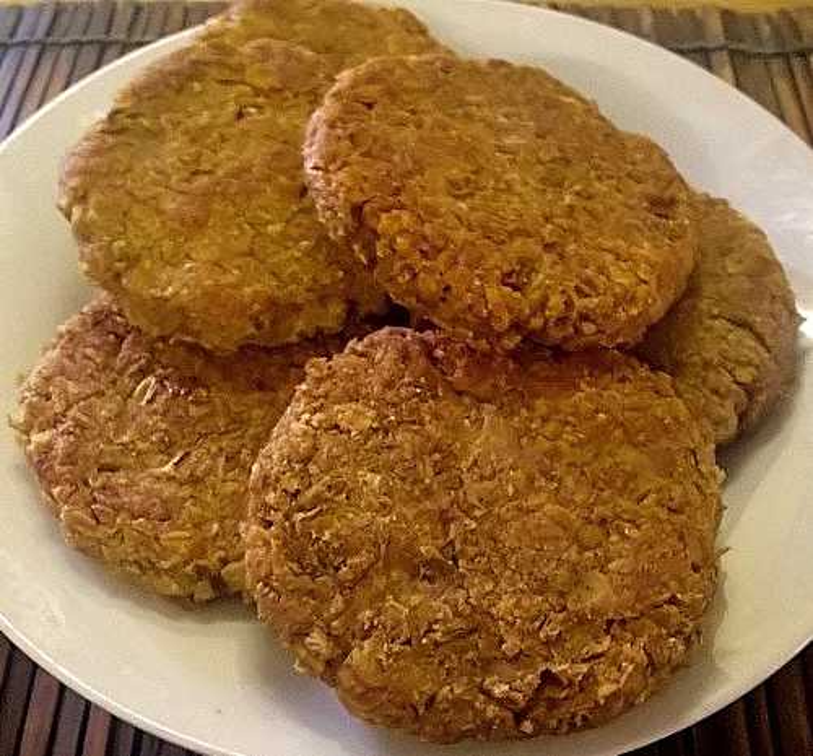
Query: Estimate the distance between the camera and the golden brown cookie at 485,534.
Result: ~386mm
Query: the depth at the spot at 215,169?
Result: ~435mm
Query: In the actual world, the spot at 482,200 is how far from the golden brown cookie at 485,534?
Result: ~70mm
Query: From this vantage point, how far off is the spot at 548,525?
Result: ~387mm
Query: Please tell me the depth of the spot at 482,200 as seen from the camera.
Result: ~407mm
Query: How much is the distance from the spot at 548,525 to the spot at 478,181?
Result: ~74mm
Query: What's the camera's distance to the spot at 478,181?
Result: ~410mm
